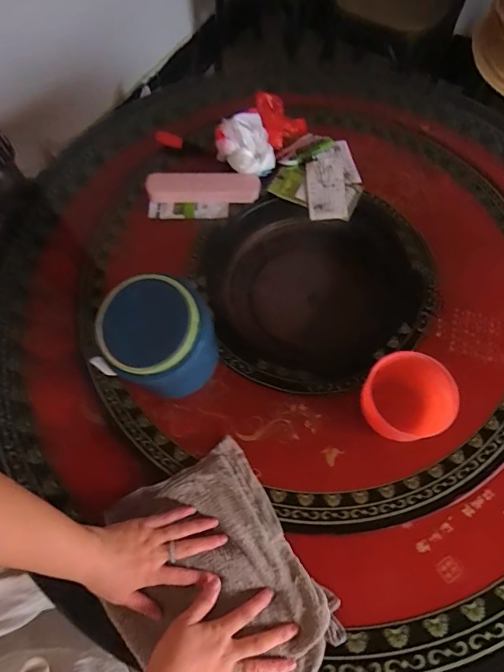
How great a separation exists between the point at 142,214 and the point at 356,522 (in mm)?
582

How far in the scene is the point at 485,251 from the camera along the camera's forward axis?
689 millimetres

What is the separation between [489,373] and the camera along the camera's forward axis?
0.602 meters

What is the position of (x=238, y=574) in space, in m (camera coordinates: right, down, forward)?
(-0.017, 0.300, 0.520)

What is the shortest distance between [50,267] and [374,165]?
618 mm

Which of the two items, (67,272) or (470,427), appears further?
(67,272)

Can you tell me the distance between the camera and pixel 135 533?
0.510 meters

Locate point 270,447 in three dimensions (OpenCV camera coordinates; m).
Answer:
(0.025, 0.153, 0.569)

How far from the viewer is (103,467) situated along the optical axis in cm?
63.8

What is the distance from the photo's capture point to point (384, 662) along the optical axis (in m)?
0.503

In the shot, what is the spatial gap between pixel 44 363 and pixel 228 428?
1.032ft

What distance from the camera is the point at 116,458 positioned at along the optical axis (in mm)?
628

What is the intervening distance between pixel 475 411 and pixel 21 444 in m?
0.652

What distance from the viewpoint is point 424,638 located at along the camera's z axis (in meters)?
0.511

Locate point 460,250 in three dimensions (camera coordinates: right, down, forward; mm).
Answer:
(352, -144, 699)

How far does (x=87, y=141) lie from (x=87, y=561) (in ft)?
2.427

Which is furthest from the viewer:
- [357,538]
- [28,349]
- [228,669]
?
[28,349]

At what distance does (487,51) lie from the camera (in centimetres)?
114.7

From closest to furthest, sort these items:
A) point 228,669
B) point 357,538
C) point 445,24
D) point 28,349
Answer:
point 228,669
point 357,538
point 28,349
point 445,24

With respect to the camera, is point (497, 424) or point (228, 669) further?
point (497, 424)

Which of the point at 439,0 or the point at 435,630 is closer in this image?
the point at 435,630

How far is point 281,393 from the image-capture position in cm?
59.9

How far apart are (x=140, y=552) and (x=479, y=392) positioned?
0.503 m
